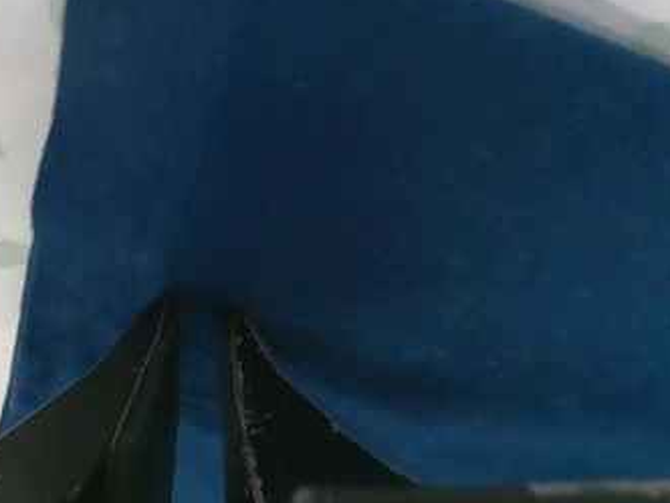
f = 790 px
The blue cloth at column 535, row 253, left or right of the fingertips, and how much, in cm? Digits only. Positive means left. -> -5.7
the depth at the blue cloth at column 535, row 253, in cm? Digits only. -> 13.0
